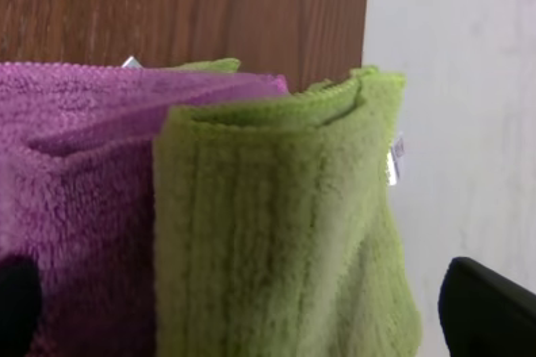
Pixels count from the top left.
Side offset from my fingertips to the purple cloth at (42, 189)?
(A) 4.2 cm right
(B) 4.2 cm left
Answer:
B
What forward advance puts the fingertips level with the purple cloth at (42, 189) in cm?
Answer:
1.0 cm
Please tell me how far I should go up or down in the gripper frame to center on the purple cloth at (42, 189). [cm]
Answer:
1.6 cm up
